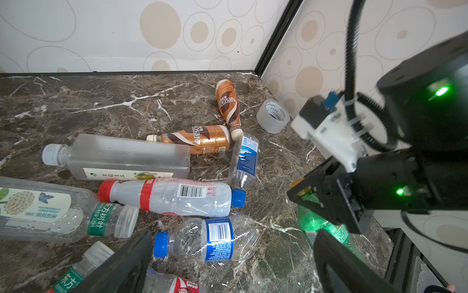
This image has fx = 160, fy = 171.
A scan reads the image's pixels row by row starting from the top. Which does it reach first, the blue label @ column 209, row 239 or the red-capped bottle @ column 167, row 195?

The red-capped bottle.

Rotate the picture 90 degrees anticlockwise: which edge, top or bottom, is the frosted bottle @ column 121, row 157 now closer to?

Bottom.

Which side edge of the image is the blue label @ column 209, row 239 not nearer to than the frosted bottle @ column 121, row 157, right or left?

Left.

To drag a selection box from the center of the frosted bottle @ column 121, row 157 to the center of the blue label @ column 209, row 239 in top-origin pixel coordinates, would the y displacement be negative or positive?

Positive.

